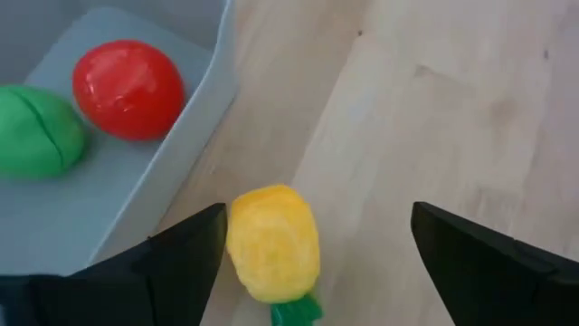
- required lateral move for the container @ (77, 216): left
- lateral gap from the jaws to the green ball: 14 cm left
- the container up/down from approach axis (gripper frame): 3 cm down
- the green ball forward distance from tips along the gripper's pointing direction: 5 cm
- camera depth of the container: 17 cm
